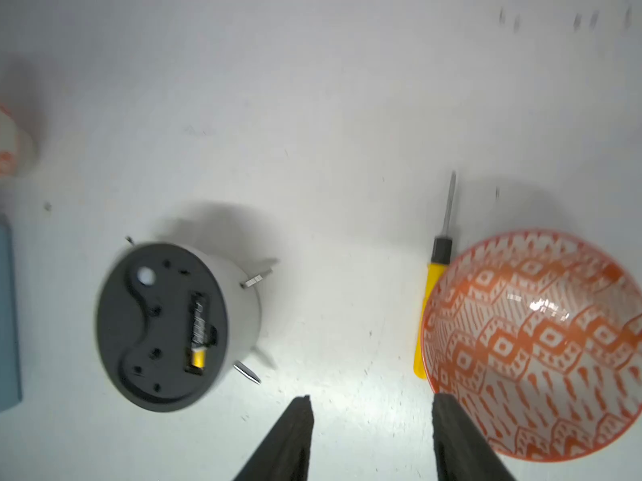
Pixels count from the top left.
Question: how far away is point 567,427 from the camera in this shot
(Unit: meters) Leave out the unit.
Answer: 0.134

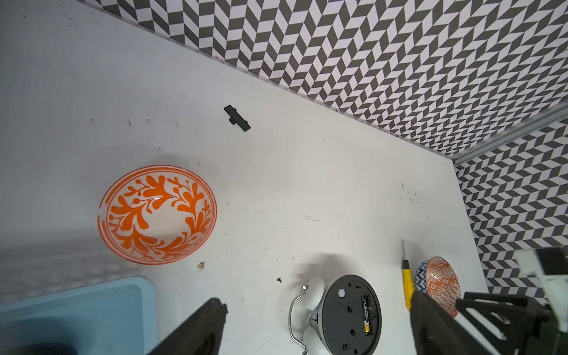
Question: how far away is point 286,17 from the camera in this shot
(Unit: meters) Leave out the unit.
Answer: 0.386

